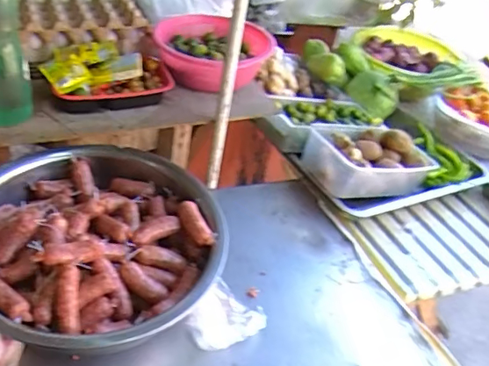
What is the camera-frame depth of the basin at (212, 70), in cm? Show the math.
Edge pixels: (152, 32), (276, 46)
True span across the view ≈ 25.7 cm
Apparent span = √((276 − 152)² + (46 − 32)²) = 125 px
Focal length ≈ 510 px
Distance = focal length × true span / apparent span = 510 × 25.7 / 125 = 104.9 cm
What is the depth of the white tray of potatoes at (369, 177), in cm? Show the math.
Edge pixels: (299, 163), (438, 165)
True span across the view ≈ 28.0 cm
Apparent span = √((438 − 299)² + (165 − 163)²) = 139 px
Distance = focal length × true span / apparent span = 510 × 28.0 / 139 = 102.7 cm
